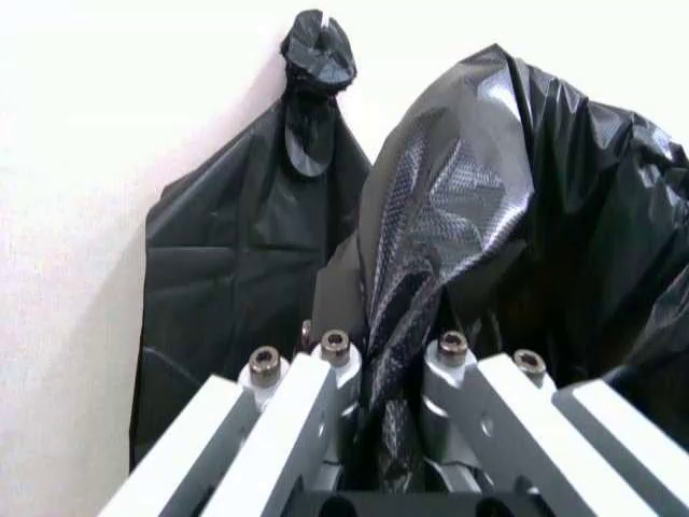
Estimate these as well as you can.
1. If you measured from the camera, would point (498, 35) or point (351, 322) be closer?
Point (351, 322)
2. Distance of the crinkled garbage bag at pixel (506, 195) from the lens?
10.2 cm
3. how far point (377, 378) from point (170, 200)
24.5 cm
